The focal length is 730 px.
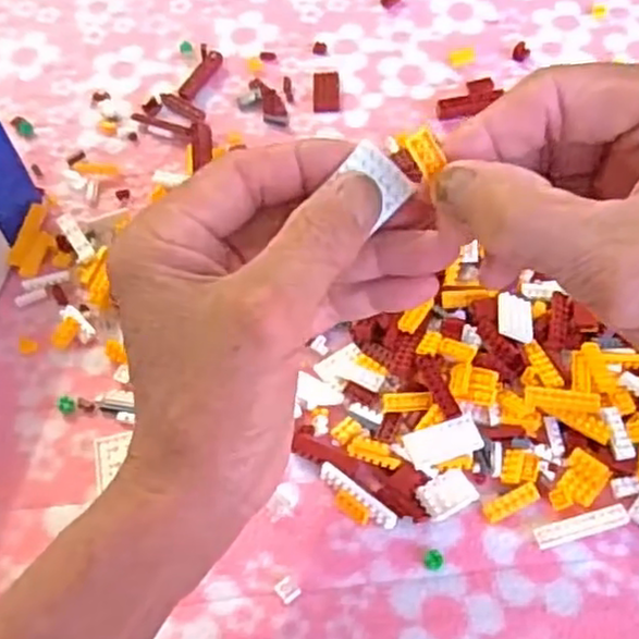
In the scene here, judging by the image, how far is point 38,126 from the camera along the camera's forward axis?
1.559ft

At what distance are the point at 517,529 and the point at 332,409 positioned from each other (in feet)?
0.33

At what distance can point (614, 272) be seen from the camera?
195 mm

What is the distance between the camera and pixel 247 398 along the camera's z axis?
21.7 centimetres

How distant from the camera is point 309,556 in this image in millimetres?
299

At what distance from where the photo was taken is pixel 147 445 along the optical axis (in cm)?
22.8

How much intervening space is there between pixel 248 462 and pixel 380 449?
10.5 cm

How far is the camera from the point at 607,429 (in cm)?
31.0

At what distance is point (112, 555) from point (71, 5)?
0.45m

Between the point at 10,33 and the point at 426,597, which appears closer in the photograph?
the point at 426,597

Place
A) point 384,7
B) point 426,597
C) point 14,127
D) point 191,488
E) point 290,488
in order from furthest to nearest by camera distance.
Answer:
1. point 384,7
2. point 14,127
3. point 290,488
4. point 426,597
5. point 191,488

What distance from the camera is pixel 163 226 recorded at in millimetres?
242

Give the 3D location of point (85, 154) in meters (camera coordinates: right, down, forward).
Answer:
(-0.139, -0.097, 0.458)

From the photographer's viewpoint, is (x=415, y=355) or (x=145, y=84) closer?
(x=415, y=355)

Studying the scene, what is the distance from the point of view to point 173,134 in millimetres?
456

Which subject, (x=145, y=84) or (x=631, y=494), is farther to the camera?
(x=145, y=84)

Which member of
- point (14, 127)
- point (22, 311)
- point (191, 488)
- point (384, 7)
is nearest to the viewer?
point (191, 488)

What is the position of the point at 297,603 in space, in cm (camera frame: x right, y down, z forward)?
(-0.9, 11.5, 28.7)

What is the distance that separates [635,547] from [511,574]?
5.4 centimetres

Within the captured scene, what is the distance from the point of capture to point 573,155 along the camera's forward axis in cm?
24.5

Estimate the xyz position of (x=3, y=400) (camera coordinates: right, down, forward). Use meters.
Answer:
(-0.152, 0.040, 0.358)

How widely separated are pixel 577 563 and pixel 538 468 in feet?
0.14

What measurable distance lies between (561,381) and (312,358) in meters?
0.12
